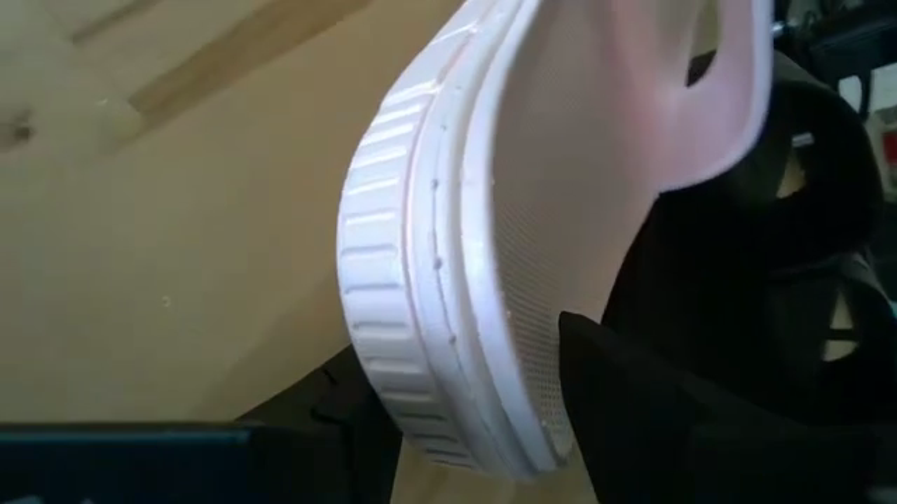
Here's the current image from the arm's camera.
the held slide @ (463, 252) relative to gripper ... Left: 0.008 m, up: 0.030 m and back: 0.025 m
